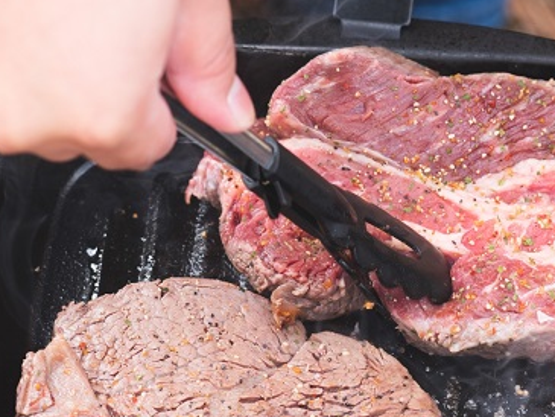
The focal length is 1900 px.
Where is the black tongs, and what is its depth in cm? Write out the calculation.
Pixel: (327, 212)
Endpoints: (166, 96), (449, 294)
Size in pixels = sqrt((449 - 166)**2 + (294 - 96)**2) = 345 px
Real size ~ 10.0 cm
Distance = focal length * real size / size in pixels = 1900 * 10.0 / 345 = 55.1 cm
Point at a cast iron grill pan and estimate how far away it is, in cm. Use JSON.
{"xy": [490, 405], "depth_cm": 58.0}
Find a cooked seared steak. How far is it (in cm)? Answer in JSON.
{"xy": [227, 407], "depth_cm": 56.3}
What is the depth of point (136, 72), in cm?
46.2
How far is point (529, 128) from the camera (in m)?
0.608
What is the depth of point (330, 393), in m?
0.566
